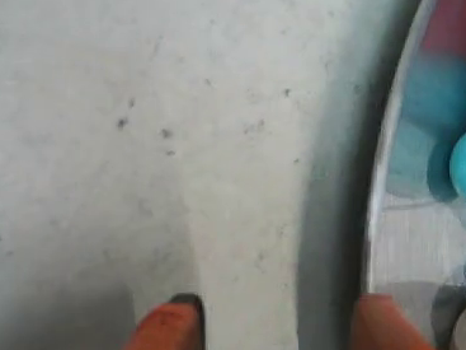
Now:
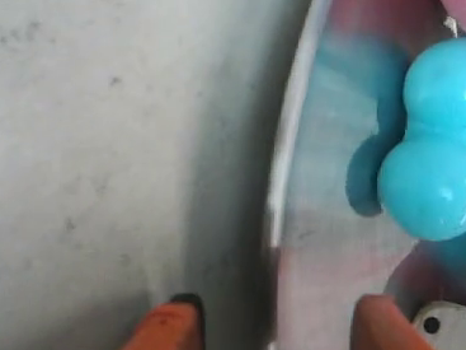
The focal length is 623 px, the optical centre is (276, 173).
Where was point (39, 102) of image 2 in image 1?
[258, 170]
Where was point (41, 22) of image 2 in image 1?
[265, 121]
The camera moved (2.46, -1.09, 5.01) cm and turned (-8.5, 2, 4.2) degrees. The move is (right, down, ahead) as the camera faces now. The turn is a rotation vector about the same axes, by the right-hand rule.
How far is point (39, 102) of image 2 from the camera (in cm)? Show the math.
Match in image 1: (258, 170)
Lens distortion: small
Corrected for the turn = (258, 170) rotated by (8.5, -2, -4.2) degrees = (232, 79)
Shift in x = 232 - 39 = 193 px
Pixels from centre = 232 - 276 = -44 px
Depth = (focal length * move right - pixels from centre * move ahead) / shift = (623 * 2.46 - (-44) * 5.01) / 193 = (1532.58 - (-220.44)) / 193 = 1753.02 / 193 = 9.1 cm
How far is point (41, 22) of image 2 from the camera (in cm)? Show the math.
Match in image 1: (265, 121)
Lens distortion: small
Corrected for the turn = (265, 121) rotated by (8.5, -2, -4.2) degrees = (235, 28)
Shift in x = 235 - 41 = 194 px
Pixels from centre = 235 - 276 = -41 px
Depth = (focal length * move right - pixels from centre * move ahead) / shift = (623 * 2.46 - (-41) * 5.01) / 194 = (1532.58 - (-205.41)) / 194 = 1737.99 / 194 = 9.0 cm
